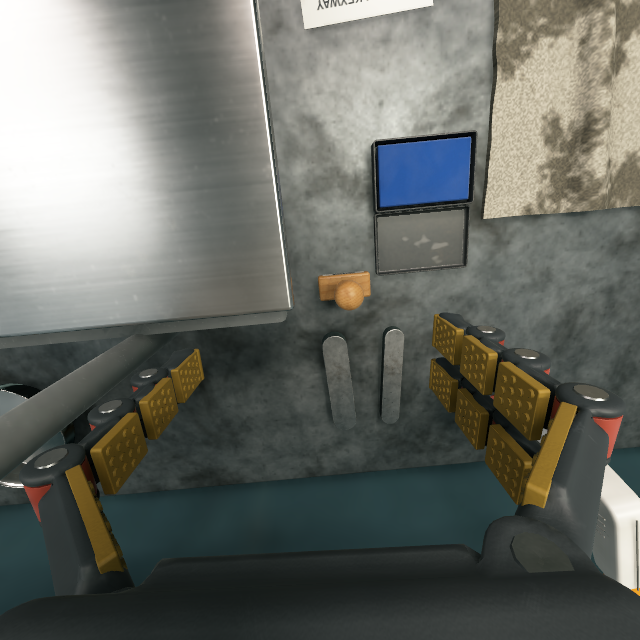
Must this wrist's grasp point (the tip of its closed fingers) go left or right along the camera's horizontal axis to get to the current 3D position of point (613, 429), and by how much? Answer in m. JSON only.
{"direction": "right", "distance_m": 0.079}

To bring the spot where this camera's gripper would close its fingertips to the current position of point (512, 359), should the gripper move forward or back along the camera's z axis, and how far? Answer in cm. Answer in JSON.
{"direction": "back", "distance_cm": 6.0}

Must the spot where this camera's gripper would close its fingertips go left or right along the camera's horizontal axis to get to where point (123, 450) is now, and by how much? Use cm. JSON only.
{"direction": "left", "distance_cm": 6.4}

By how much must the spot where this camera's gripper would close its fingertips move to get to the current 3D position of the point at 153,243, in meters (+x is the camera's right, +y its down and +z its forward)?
(-0.139, -0.086, 0.092)

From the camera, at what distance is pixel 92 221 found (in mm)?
254

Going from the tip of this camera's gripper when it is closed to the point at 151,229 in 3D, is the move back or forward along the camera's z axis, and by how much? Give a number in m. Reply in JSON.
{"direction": "forward", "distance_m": 0.089}

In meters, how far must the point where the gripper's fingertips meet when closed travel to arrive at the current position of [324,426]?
0.30

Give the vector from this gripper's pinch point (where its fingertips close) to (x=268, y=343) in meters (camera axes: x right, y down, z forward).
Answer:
(-0.066, 0.009, 0.234)

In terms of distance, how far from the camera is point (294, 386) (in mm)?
421

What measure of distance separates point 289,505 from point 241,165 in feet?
1.39

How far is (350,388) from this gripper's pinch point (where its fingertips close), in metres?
0.25

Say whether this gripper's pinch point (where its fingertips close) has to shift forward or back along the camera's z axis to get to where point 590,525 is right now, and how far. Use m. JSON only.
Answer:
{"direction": "back", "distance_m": 0.111}

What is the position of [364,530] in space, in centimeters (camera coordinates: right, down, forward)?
(5.6, 26.4, 38.4)

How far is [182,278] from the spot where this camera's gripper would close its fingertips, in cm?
16.7

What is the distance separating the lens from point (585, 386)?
0.09 m

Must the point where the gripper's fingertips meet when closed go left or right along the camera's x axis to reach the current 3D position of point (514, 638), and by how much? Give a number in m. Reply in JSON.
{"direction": "right", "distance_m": 0.024}

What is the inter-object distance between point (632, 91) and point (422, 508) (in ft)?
1.75

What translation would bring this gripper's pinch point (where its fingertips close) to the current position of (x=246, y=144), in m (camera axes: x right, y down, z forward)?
(-0.056, -0.159, 0.072)

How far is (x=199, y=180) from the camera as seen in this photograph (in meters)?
0.25

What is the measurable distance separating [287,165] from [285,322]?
0.18m
